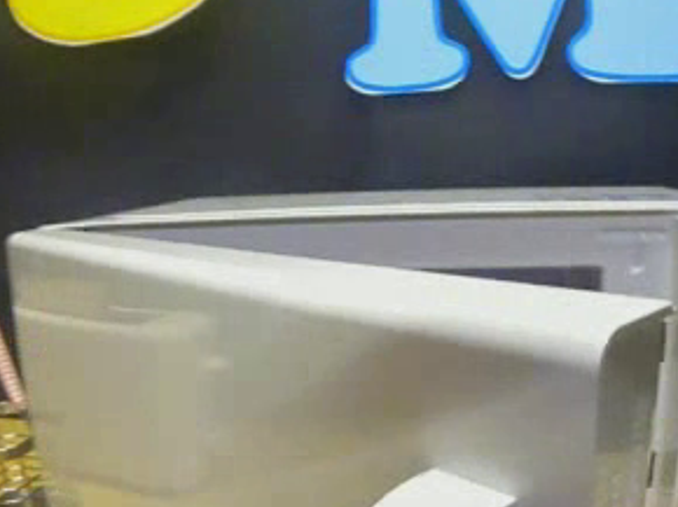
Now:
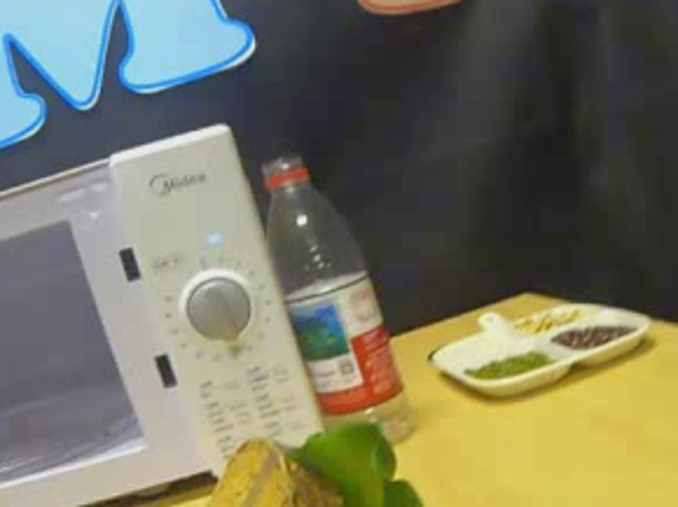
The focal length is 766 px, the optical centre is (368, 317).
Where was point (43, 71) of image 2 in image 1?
[474, 20]
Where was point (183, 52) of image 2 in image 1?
[647, 48]
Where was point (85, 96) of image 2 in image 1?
[520, 64]
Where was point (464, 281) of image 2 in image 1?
out of view
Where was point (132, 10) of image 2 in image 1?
out of view
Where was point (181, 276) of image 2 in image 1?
out of view
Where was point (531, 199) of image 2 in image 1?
out of view
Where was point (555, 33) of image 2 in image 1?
out of view
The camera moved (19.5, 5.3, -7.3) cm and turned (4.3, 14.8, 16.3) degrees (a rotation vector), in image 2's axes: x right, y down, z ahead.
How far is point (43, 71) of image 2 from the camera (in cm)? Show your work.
In image 1: (474, 20)
Lens distortion: too large to triangulate
Depth ≈ 72.4 cm
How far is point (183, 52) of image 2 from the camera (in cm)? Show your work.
In image 1: (647, 48)
Lens distortion: too large to triangulate
Depth ≈ 74.3 cm
